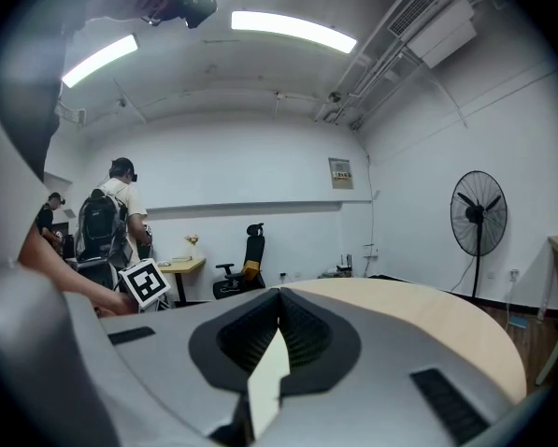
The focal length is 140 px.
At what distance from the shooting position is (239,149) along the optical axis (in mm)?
1859

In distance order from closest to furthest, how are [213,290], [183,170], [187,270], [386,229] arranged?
[187,270] < [213,290] < [183,170] < [386,229]

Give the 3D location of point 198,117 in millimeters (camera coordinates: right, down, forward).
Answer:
(-1294, -1701, 1750)

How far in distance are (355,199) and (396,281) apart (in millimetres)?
1857

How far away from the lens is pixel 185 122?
170.7cm

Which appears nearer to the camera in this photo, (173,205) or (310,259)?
(173,205)

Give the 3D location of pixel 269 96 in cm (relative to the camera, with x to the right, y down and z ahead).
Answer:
(-13.8, -190.9, 168.5)

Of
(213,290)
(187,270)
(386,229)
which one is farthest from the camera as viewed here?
(386,229)

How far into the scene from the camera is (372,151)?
2.128 metres

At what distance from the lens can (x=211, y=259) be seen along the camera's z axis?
1.828 m

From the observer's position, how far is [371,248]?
2.223 meters

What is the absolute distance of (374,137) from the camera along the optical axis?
2.010 meters

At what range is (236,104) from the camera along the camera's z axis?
1.752 meters

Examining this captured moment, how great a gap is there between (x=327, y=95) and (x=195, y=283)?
11.394 feet

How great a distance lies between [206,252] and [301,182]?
5.533 ft

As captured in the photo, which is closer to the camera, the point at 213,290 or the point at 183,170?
the point at 213,290

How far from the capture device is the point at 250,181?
1.869 meters

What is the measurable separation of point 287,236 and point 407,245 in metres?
1.840

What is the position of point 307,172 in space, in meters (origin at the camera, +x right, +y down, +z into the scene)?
(0.427, -0.772, 2.041)

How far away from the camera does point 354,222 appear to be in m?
2.207

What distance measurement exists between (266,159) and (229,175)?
584 mm

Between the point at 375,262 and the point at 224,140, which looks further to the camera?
the point at 375,262

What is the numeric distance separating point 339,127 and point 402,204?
1.760 metres
